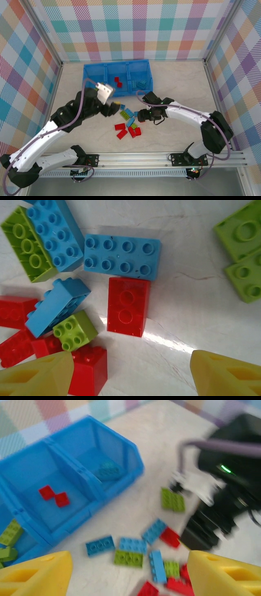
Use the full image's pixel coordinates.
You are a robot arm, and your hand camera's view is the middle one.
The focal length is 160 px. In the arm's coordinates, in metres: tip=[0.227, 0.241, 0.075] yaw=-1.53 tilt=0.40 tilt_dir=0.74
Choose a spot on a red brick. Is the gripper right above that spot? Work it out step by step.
Red brick: at (127, 306)
Where the gripper would land: (144, 331)
Gap right in the picture ≈ -0.014 m
Gap up in the picture ≈ 0.022 m
Picture right, in the arm's axes = (cos(yaw), sin(yaw)) = (cos(-1.53), sin(-1.53)) = (0.041, -0.999)
Picture up, in the arm's axes = (-sin(yaw), cos(yaw)) = (0.999, 0.041)
Move = gap right × picture right + gap up × picture up = -0.014 × (0.041, -0.999) + 0.022 × (0.999, 0.041) = (0.021, 0.015) m
Goal = tip + move = (0.227, 0.241) + (0.021, 0.015) = (0.248, 0.256) m
Length of the move = √(0.021² + 0.015²) = 0.026 m
Lined up (within 0.02 m)? 0.026 ≥ 0.02, so no
